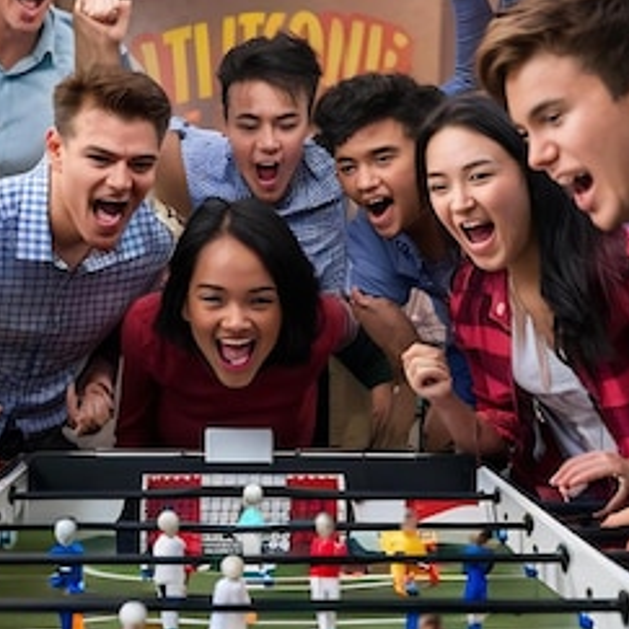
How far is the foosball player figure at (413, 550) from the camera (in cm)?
227.1
